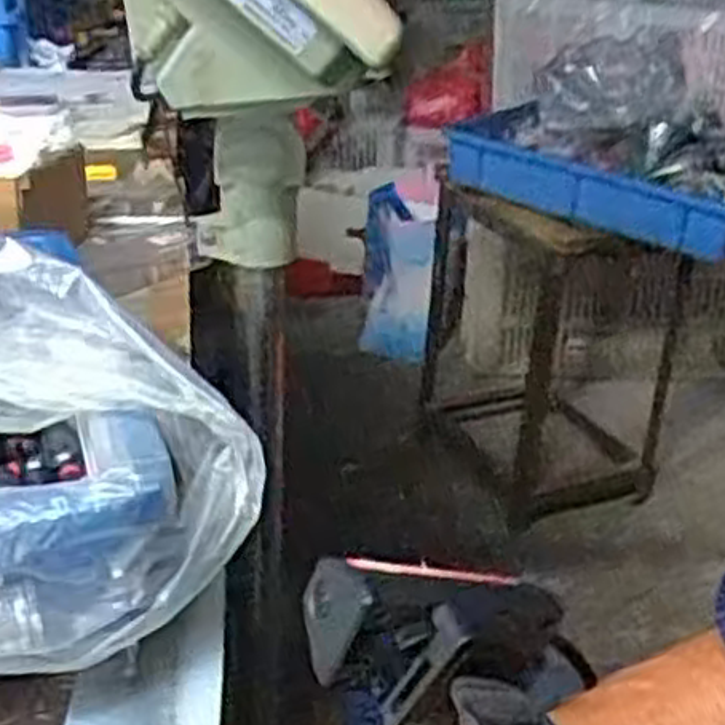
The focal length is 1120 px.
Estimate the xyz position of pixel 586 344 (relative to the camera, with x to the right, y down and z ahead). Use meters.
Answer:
(0.398, -0.032, 2.010)

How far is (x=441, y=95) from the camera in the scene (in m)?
2.510

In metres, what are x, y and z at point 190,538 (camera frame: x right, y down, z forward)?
(-0.061, 0.063, 0.392)

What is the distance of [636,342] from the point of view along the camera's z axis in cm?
205.2

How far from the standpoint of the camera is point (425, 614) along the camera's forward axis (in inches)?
11.64

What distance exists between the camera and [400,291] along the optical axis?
2.054 metres

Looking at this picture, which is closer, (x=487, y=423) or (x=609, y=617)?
(x=609, y=617)

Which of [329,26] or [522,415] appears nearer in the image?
[329,26]

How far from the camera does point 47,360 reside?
428 millimetres

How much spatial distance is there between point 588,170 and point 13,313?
1083 millimetres

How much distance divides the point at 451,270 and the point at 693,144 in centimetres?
62.8

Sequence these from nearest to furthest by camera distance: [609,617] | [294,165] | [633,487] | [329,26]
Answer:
1. [329,26]
2. [294,165]
3. [609,617]
4. [633,487]

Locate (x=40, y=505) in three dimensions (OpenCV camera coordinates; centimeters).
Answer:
(-10.3, 4.6, 35.0)

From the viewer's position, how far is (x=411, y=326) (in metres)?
2.044

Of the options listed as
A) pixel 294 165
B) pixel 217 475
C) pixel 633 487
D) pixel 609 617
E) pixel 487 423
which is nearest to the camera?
pixel 217 475

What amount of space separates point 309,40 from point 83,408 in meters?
0.270

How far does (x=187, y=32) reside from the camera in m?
0.605

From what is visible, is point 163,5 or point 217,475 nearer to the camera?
point 217,475

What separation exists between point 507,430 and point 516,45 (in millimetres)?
660

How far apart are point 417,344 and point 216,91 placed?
4.685 feet

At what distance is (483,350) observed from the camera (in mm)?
2123

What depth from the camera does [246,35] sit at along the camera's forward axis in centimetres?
58.9

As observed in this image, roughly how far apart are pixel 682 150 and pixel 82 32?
0.885 m
